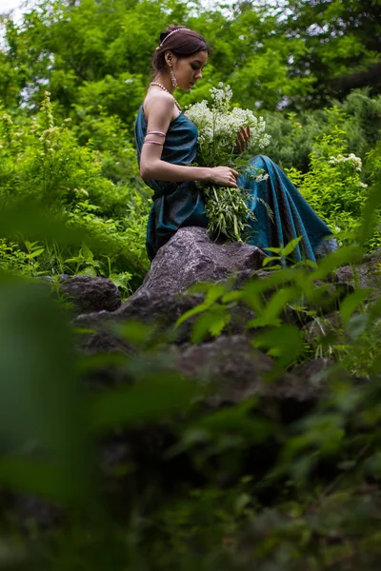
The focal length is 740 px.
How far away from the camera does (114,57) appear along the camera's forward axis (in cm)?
1171

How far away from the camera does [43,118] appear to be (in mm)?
8094

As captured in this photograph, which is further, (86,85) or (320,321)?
(86,85)

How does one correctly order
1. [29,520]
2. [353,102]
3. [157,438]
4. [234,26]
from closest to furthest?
[29,520] < [157,438] < [353,102] < [234,26]

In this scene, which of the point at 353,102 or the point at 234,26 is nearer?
the point at 353,102

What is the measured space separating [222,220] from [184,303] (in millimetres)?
1757

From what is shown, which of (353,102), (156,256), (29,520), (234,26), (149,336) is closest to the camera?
(29,520)

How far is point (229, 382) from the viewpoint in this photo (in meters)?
1.38

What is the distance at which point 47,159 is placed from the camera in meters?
6.59

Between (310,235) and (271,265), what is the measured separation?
655 mm

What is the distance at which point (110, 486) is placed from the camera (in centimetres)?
110

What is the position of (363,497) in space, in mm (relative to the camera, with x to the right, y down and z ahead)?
(272, 333, 1162)

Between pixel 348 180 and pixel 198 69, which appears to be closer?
pixel 198 69

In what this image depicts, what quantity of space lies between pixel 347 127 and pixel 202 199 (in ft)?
16.3

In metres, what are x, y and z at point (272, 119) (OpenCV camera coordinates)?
(1.03, -2.09, 9.28)

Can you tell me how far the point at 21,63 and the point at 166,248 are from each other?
9.41m

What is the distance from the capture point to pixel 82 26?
12.1 meters

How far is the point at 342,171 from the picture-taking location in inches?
267

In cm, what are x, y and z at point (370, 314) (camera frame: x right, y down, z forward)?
(32, 5, 133)

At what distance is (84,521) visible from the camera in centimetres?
100

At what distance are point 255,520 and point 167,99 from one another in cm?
329

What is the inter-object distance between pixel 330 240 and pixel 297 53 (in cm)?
851

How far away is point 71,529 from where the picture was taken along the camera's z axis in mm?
1003
